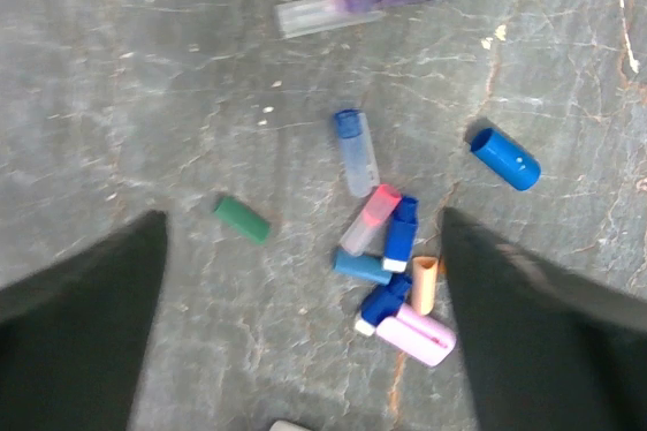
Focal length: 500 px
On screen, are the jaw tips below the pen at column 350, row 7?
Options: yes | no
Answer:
yes
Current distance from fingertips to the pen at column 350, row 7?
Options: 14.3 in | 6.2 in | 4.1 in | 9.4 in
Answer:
4.1 in
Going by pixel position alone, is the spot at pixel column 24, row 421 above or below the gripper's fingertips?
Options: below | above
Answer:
below
